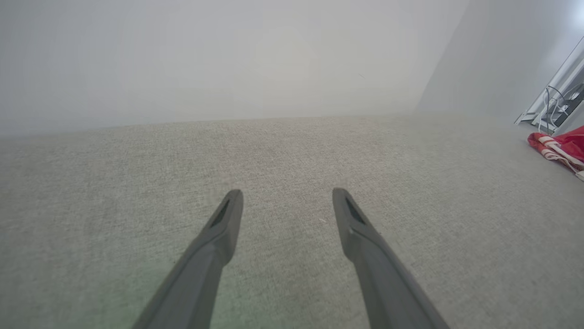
The distance between the lens and the pale wall seen at (227, 59) is 34.9 centimetres.
distance from the pale wall seen at (227, 59) to point (360, 58) is roughly 27.4 centimetres
As for point (206, 92) and point (329, 88), the farther away is point (329, 88).
